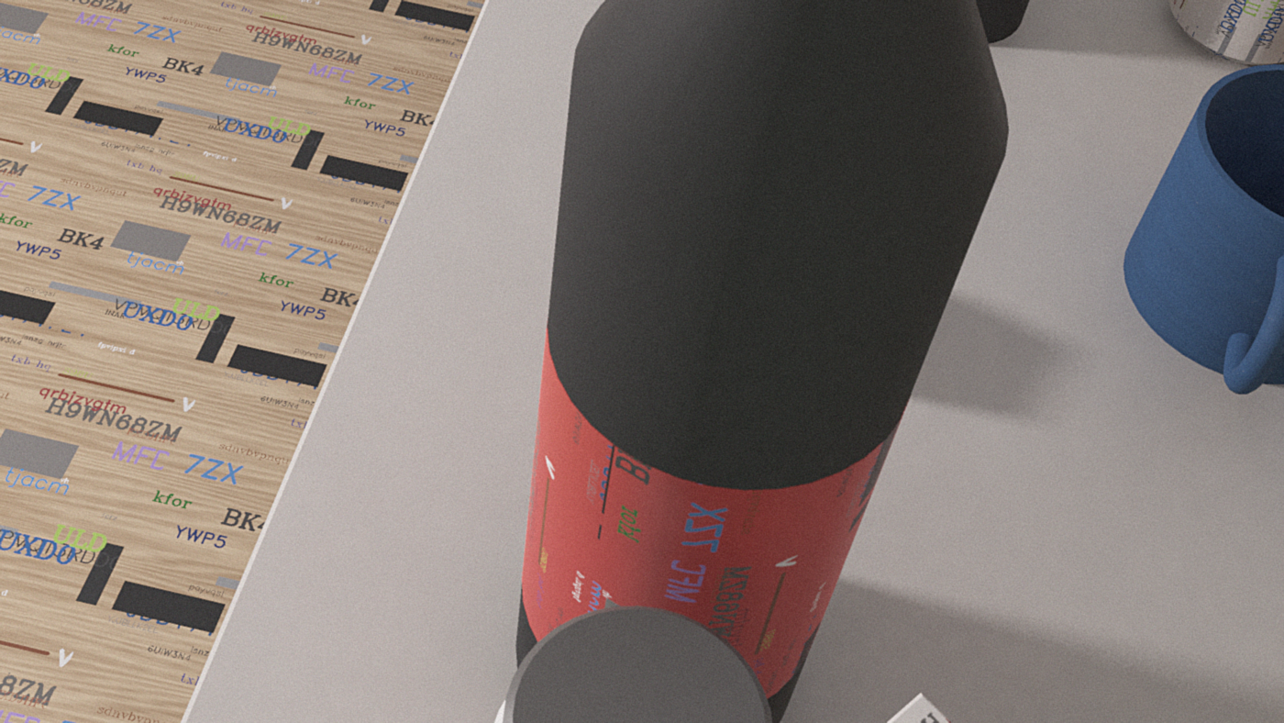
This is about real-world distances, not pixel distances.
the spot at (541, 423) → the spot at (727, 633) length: 7.1 cm
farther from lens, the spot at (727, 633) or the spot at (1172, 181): the spot at (1172, 181)
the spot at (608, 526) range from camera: 37.9 cm
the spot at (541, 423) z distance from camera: 39.2 cm
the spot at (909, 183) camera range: 29.1 cm
